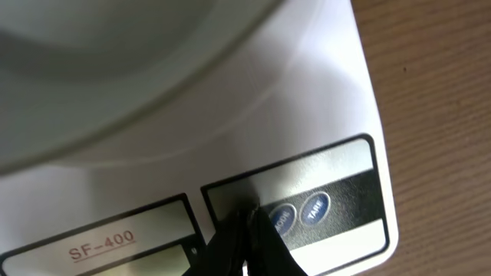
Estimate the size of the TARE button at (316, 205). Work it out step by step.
Physical size ~ 1.5 cm
Endpoints: (307, 225), (323, 192)
Size in pixels = sqrt((323 - 307)**2 + (225 - 192)**2) = 37 px
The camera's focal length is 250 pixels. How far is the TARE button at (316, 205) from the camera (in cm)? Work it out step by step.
Depth = focal length * physical size / size in pixels = 250 * 1.5 / 37 = 10.1 cm
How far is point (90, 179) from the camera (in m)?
0.085
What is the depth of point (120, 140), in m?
0.080
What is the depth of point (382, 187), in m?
0.102
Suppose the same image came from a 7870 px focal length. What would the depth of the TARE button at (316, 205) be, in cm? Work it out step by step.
Depth = focal length * physical size / size in pixels = 7870 * 1.5 / 37 = 319.1 cm
